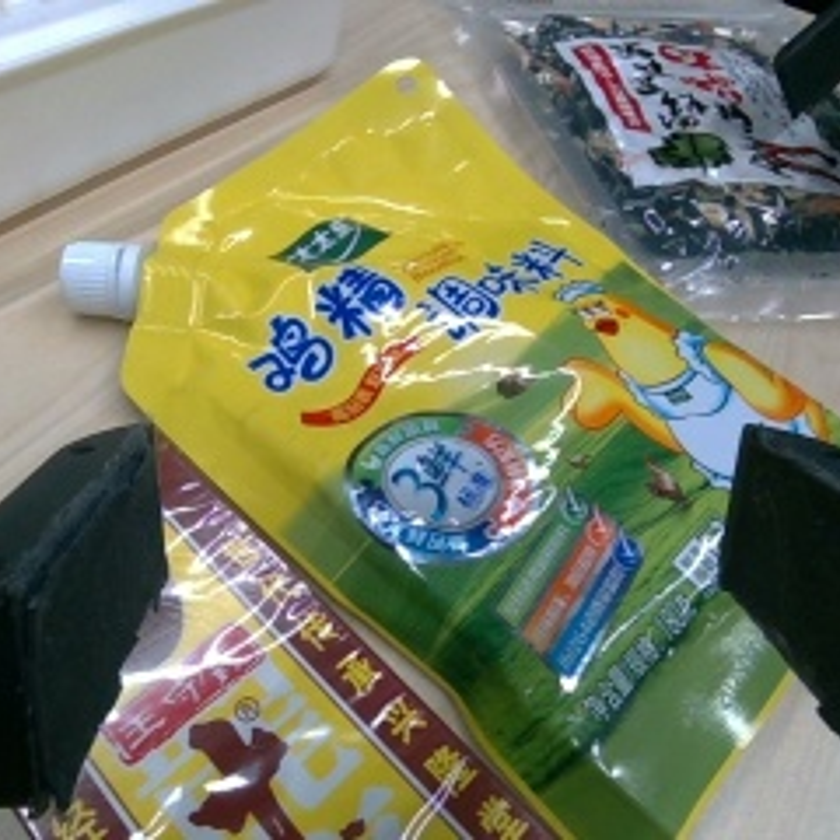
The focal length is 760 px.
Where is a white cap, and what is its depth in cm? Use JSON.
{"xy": [96, 267], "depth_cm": 20.0}
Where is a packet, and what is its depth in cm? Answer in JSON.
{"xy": [442, 393], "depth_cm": 18.6}
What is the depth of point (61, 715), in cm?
6.7
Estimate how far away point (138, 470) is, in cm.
8.4
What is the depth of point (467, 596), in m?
0.152
